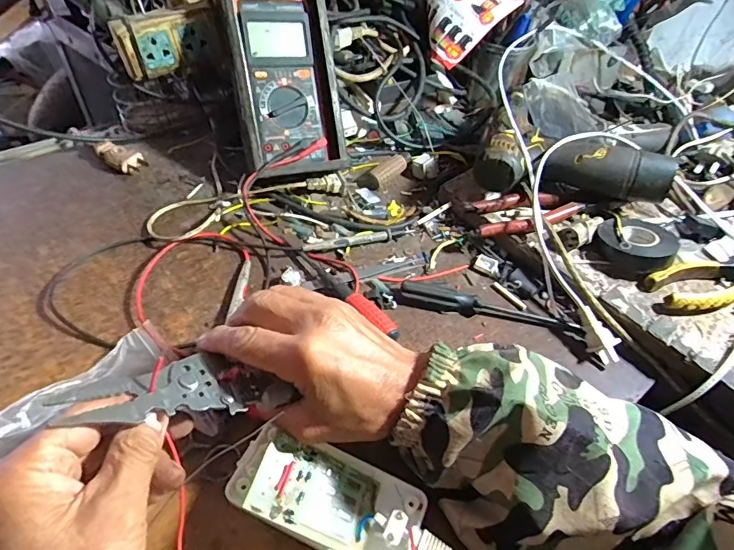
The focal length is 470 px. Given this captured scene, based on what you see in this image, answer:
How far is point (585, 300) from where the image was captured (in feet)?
1.421

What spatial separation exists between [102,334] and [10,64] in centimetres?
172.3

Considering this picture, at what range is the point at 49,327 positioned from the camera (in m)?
0.398

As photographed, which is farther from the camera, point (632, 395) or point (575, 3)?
point (575, 3)

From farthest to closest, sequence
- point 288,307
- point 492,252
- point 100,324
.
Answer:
point 492,252 > point 100,324 > point 288,307

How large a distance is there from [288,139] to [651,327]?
414mm

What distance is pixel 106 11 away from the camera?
50.8cm

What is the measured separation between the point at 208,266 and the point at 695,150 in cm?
63.7

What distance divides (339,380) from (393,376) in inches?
1.53

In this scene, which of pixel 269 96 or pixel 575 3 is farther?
pixel 575 3

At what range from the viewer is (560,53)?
2.185 feet

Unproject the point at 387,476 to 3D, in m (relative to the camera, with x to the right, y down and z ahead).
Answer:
(0.014, 0.141, 0.329)

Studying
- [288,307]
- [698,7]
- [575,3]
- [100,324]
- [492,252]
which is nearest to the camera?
[288,307]

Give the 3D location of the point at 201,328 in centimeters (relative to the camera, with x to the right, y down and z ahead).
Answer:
(-14.1, 4.6, 40.9)

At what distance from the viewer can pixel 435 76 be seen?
2.230 ft

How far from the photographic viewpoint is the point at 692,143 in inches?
24.24

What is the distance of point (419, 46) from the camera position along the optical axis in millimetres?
662

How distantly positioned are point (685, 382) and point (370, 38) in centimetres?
57.0

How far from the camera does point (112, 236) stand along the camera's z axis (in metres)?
0.471

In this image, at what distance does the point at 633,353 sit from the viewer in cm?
42.6

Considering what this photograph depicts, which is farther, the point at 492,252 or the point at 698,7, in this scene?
the point at 698,7

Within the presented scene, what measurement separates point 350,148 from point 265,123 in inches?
5.27

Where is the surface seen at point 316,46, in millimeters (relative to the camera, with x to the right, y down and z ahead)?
(-55, -251, 520)
